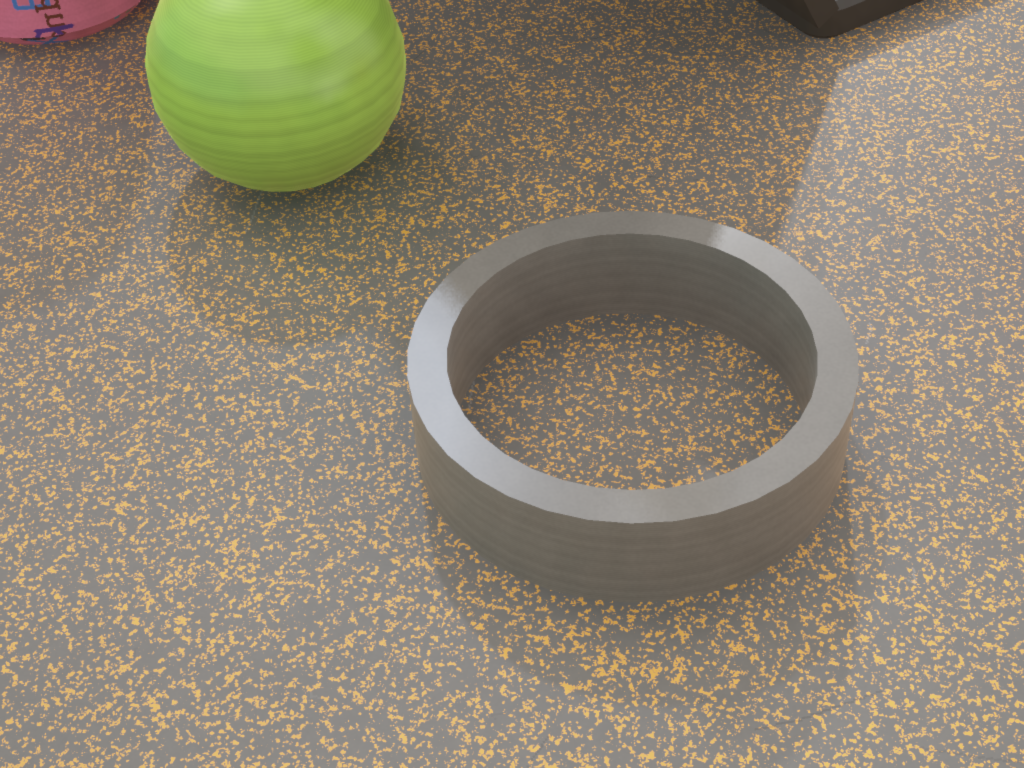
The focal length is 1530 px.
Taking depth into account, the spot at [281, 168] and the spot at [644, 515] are 14.1 centimeters apart.
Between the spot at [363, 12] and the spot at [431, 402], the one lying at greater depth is the spot at [363, 12].
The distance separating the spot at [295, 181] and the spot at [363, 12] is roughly 4.4 centimeters.
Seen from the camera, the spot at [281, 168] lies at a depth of 37.1 centimeters.
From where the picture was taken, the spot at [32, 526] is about 31.9 centimeters away.
